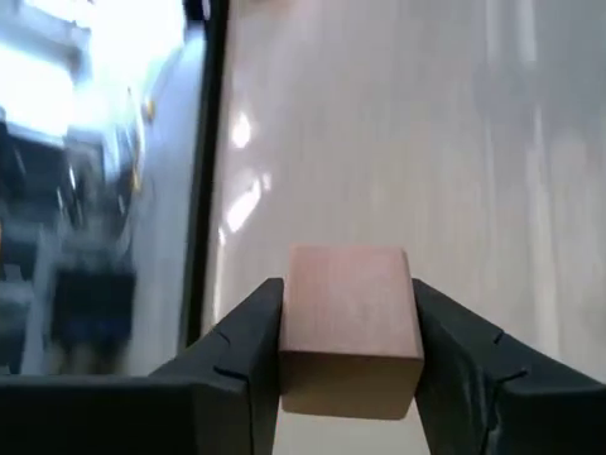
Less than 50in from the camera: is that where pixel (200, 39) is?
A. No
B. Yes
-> B
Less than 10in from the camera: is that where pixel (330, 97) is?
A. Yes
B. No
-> B
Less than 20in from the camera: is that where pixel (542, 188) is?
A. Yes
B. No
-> A
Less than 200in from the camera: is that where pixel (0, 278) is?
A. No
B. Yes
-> B
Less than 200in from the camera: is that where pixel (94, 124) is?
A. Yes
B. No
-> A
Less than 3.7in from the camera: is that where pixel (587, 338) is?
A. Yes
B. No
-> B
